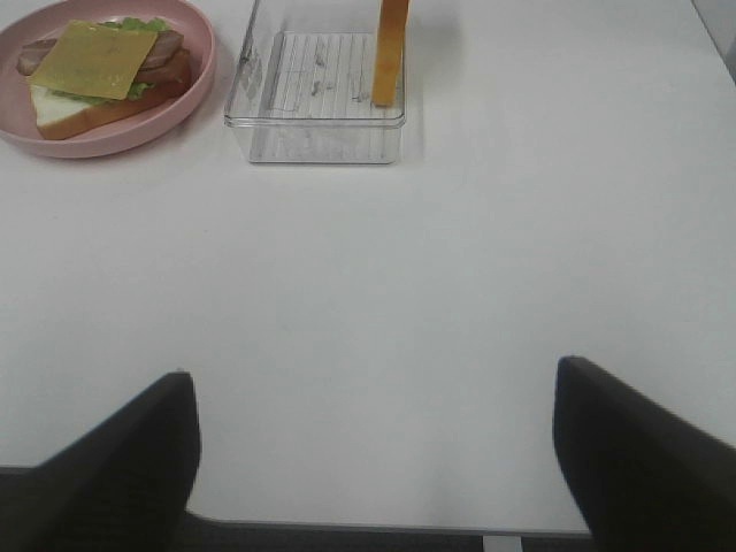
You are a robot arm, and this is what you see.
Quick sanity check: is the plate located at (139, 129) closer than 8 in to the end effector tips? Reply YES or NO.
NO.
